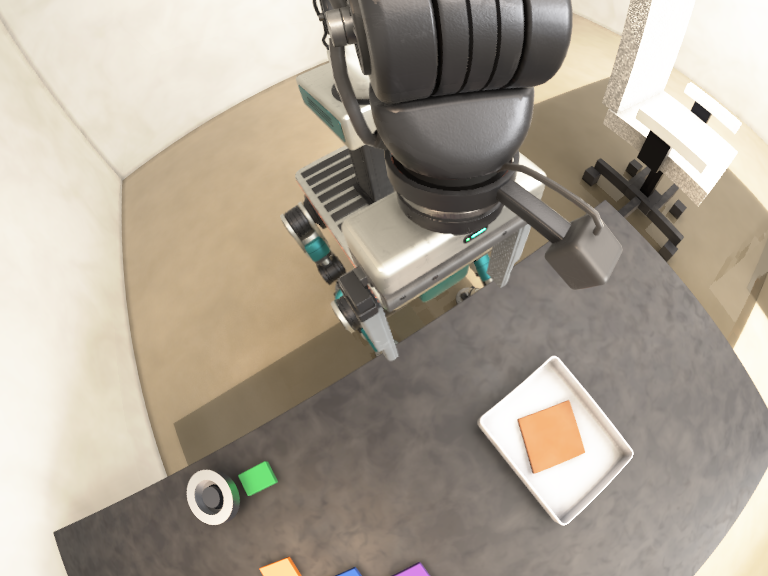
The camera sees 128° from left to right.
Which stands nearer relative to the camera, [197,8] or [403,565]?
[403,565]

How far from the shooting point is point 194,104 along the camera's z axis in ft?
7.147

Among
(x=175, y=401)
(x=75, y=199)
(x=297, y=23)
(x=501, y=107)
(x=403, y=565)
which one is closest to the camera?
(x=501, y=107)

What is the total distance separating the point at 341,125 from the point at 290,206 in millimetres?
1274

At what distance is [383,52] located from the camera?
8.5 cm

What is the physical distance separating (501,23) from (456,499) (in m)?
0.540

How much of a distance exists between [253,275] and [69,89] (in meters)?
2.100

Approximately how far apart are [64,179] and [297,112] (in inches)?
64.71

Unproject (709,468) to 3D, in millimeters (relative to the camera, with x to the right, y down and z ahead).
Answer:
(592, 328, 362)

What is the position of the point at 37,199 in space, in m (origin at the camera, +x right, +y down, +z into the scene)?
(-1.739, -0.444, 1.059)

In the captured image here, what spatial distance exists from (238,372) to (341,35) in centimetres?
147.1

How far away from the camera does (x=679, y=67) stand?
2118mm

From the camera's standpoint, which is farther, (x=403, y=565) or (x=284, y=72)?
(x=284, y=72)

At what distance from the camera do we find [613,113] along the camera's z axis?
3.410ft

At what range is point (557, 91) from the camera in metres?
1.985

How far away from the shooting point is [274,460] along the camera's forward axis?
19.59 inches

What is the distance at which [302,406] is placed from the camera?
1.756 ft

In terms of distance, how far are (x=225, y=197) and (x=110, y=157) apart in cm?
136.6

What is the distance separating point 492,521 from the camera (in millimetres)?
415

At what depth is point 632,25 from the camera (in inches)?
28.17

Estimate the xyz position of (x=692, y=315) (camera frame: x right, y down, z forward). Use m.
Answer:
(0.621, 0.055, 0.496)

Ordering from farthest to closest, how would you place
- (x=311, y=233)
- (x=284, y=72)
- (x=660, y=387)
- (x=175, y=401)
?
(x=284, y=72), (x=175, y=401), (x=311, y=233), (x=660, y=387)

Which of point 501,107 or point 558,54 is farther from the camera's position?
point 501,107
